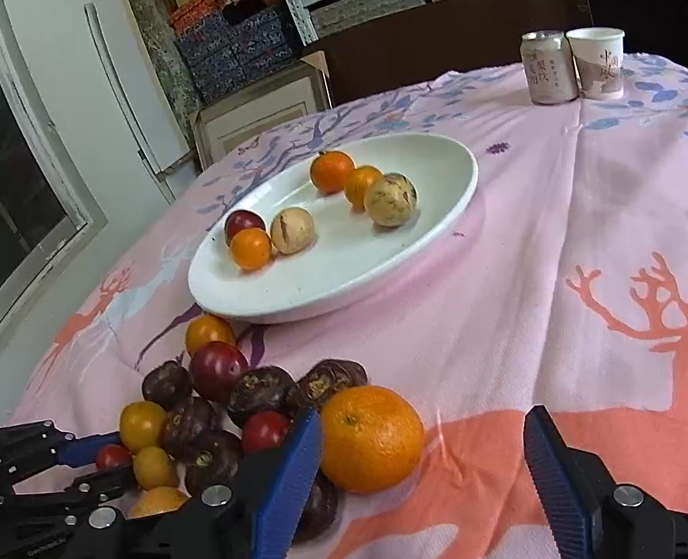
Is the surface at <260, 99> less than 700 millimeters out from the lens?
no
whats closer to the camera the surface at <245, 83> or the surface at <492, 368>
the surface at <492, 368>
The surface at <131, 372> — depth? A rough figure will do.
about 336 millimeters
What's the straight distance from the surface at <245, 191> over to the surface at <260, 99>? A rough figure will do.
about 1001 millimeters
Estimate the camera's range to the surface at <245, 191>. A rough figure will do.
about 581 millimeters
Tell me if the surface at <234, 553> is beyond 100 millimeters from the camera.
no
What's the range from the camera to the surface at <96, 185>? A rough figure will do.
about 1314 millimeters
